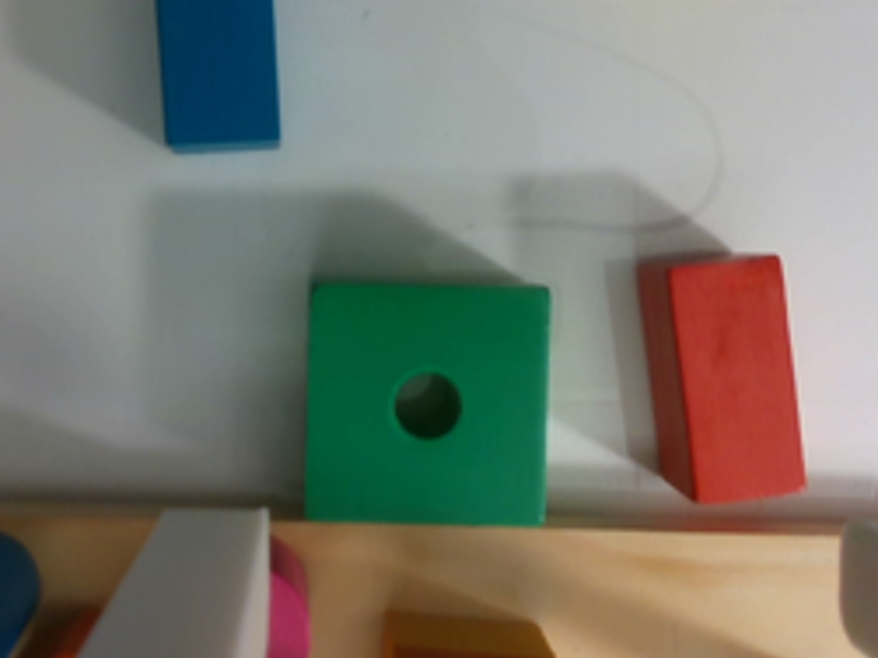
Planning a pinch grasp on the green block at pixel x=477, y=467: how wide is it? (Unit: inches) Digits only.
2.3
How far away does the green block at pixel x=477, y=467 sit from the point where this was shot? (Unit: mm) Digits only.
266
